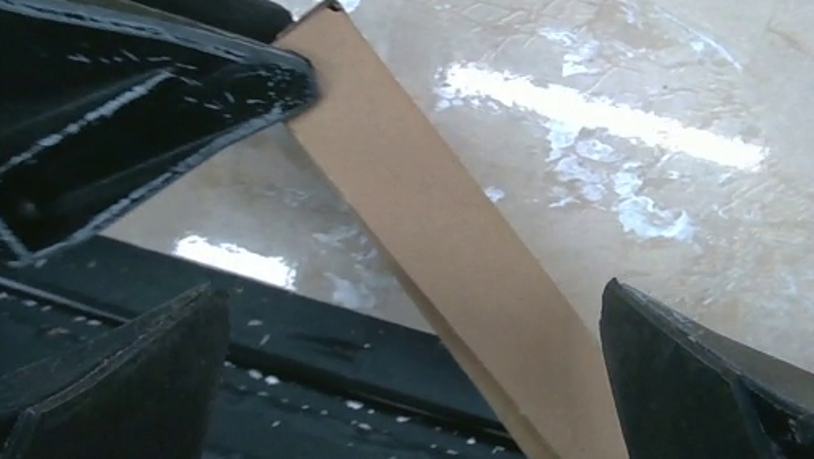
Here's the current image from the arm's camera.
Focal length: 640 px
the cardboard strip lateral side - right
